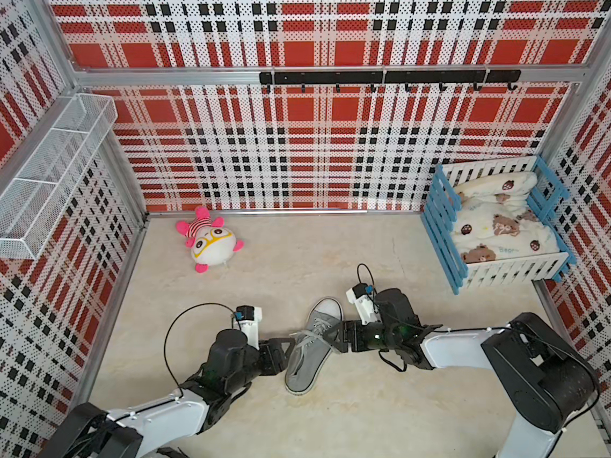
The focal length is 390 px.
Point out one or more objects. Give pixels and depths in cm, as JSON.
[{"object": "white wire mesh basket", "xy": [12, 230], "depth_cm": 69.1}, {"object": "white printed cloth bundle", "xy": [494, 219], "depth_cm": 106.3}, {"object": "blue white slatted crate", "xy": [480, 276], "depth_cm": 102.1}, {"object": "white pink plush toy", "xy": [210, 242], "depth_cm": 106.1}]
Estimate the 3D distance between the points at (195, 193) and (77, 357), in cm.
56.4
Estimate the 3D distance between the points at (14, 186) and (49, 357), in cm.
37.7
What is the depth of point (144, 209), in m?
1.265
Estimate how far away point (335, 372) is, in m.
0.910
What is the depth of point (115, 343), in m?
0.969
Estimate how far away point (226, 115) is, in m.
1.028
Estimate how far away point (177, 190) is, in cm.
124.5
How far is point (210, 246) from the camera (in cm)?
106.1
